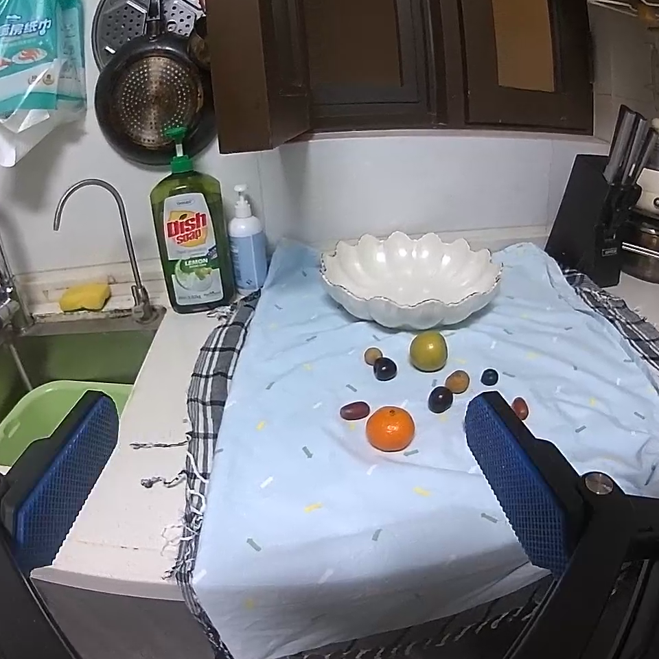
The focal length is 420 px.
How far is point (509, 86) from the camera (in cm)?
73.5
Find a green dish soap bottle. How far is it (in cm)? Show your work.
Location: (187, 208)
Endpoints: (175, 127), (203, 310)
Apparent size = √((203 − 175)² + (310 − 127)²) = 185 px
True size ≈ 29.6 cm
Distance from the camera = focal length × true size ÷ apparent size = 420 × 29.6 ÷ 185 = 67.2 cm
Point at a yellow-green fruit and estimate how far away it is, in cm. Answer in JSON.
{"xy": [428, 347], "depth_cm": 47.3}
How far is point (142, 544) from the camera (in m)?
0.29
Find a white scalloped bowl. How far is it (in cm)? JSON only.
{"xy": [393, 282], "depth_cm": 71.0}
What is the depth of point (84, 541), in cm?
28.3
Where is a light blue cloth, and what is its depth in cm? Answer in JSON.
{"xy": [329, 539], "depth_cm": 28.6}
